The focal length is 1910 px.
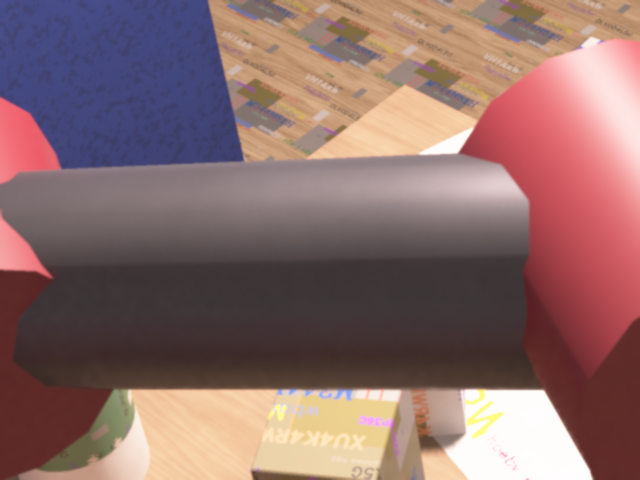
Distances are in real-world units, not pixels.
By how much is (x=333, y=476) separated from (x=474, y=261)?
0.31 metres

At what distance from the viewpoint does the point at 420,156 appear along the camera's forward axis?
674mm

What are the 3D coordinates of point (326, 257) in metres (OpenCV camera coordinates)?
(0.002, 0.006, 0.649)

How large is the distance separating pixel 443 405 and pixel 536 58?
1.55 metres

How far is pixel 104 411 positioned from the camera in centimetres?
104.8

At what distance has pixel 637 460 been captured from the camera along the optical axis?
617 millimetres

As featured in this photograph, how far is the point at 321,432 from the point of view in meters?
0.94

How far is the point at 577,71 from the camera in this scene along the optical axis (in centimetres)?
65.1

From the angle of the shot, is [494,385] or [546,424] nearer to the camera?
[494,385]

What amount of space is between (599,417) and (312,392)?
1.238 feet

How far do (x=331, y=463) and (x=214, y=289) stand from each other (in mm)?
281

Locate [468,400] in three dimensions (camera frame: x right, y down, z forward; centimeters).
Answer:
(8.6, 9.3, 111.0)

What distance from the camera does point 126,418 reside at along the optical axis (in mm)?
1071

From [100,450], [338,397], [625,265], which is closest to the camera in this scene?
[625,265]

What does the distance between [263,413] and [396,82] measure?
4.896ft

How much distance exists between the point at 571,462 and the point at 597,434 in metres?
0.47

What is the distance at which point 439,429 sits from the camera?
1.09 metres

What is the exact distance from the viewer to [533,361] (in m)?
0.63

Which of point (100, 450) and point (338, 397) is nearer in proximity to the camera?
point (338, 397)

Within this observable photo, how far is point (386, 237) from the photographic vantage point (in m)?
0.64

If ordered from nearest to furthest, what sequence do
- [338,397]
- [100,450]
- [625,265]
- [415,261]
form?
[625,265] → [415,261] → [338,397] → [100,450]

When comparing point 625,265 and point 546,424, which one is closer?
point 625,265

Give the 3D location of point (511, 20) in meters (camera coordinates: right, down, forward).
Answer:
(0.265, -0.304, 2.644)
